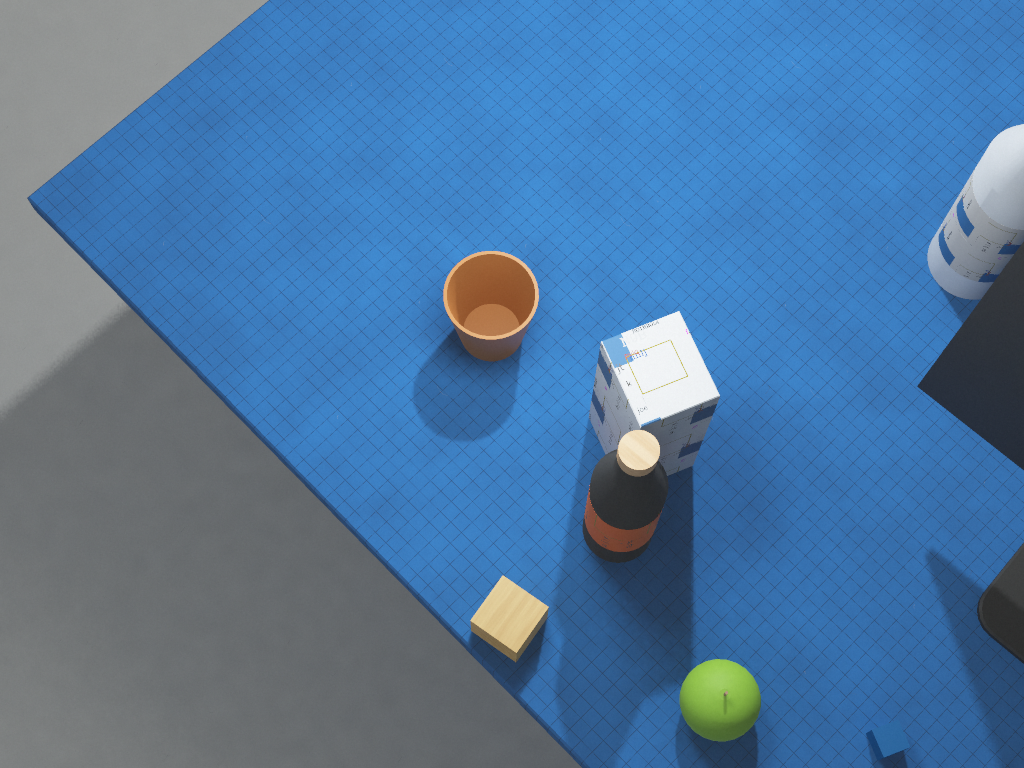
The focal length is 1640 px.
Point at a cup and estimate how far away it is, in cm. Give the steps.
Pixel: (491, 303)
Endpoints: (470, 255), (517, 348)
Size in pixels = √((517 − 470)² + (348 − 255)²) = 104 px
Actual size ≈ 8.8 cm
Distance from the camera = focal length × actual size / size in pixels = 1640 × 8.8 / 104 = 138.8 cm
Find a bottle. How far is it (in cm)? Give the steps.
Pixel: (625, 499)
Endpoints: (590, 483), (662, 507)
Size in pixels = √((662 − 590)² + (507 − 483)²) = 76 px
Actual size ≈ 5.8 cm
Distance from the camera = focal length × actual size / size in pixels = 1640 × 5.8 / 76 = 125.2 cm
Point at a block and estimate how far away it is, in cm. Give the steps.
Pixel: (509, 618)
Endpoints: (490, 644), (527, 592)
Size in pixels = √((527 − 490)² + (644 − 592)²) = 64 px
Actual size ≈ 5.1 cm
Distance from the camera = focal length × actual size / size in pixels = 1640 × 5.1 / 64 = 130.7 cm
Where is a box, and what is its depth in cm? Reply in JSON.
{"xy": [654, 390], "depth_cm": 123.5}
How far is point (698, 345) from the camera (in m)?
1.45
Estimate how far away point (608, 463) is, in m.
1.24
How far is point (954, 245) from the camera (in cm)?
140.3
